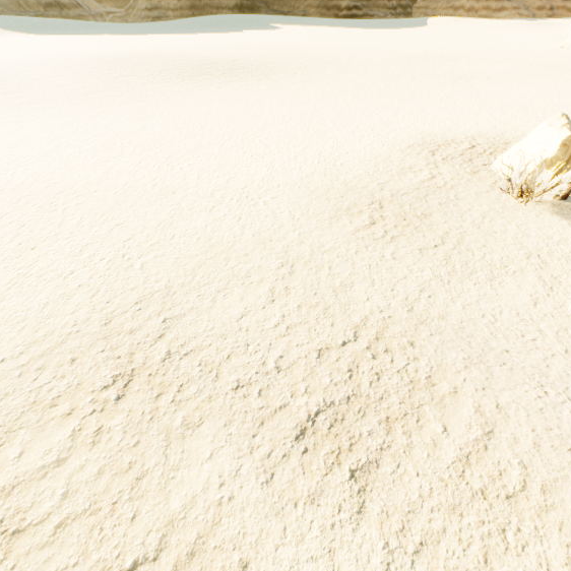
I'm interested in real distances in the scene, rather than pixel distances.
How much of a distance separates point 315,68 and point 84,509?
99.8 feet

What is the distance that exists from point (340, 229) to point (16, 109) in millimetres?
18629

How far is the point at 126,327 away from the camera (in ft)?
17.4

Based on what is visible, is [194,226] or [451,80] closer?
[194,226]

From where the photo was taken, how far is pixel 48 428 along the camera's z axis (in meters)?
3.97

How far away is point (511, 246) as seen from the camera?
7385mm

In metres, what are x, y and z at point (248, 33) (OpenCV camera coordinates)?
(-6.04, -40.16, 54.04)

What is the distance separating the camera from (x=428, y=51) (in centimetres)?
3519

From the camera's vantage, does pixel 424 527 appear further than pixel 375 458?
No

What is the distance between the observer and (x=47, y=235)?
7.46 meters

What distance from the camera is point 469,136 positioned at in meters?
13.4

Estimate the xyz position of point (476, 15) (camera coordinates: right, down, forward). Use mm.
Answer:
(38721, -54742, 70691)

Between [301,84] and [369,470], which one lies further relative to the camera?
[301,84]

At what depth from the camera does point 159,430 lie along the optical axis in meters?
3.99

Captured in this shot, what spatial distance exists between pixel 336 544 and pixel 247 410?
1750 millimetres

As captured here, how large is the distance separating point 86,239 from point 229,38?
51910 mm

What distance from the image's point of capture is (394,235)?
7.68m

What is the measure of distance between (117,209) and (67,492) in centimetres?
687

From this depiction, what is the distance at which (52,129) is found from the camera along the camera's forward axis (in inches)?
542

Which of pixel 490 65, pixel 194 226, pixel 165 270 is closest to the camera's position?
pixel 165 270

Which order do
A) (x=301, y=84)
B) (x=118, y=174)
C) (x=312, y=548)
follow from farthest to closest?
(x=301, y=84)
(x=118, y=174)
(x=312, y=548)

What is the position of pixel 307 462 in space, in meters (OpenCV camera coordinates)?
(0.25, 2.10, 3.74)

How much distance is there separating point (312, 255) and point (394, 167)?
229 inches
